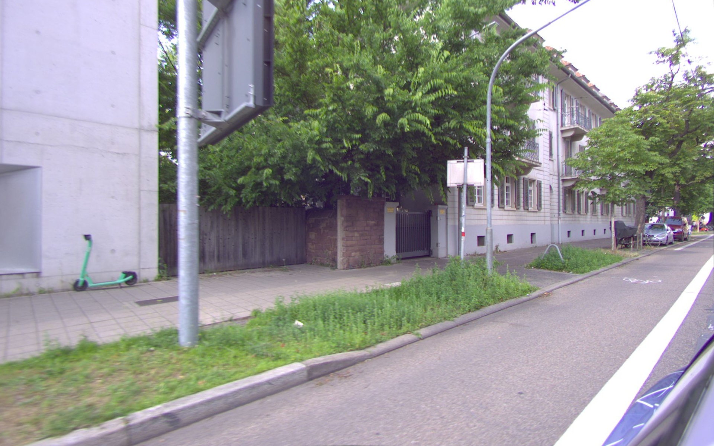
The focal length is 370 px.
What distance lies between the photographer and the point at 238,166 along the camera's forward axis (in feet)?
33.2

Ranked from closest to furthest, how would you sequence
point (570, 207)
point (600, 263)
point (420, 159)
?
point (420, 159), point (600, 263), point (570, 207)

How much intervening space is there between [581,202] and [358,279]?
24.9 meters

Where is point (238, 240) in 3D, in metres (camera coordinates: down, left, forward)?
(0.63, 3.44, 11.22)

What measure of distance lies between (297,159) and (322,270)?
330cm

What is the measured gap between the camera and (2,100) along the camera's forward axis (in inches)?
286

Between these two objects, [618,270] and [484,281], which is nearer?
[484,281]

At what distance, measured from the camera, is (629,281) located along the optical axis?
32.1ft

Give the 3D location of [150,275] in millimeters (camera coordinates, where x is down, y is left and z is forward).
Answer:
(1334, 4924, 9017)

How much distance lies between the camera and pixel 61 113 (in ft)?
25.9

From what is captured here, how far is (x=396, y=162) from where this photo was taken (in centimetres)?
1027

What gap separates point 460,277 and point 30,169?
9.26 metres

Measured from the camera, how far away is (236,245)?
440 inches

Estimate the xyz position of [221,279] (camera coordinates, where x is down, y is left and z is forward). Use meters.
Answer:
(1.48, 3.31, 9.35)

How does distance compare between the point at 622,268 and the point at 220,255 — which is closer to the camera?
the point at 220,255

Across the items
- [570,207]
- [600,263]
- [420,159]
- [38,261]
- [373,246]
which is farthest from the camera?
[570,207]

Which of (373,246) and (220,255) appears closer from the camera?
(220,255)

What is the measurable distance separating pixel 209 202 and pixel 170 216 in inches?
42.6

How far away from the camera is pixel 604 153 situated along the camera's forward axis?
57.4 feet

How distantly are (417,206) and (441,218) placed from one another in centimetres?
166

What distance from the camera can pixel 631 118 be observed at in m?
20.6

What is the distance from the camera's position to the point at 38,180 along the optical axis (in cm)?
765

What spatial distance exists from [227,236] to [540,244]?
1789 cm
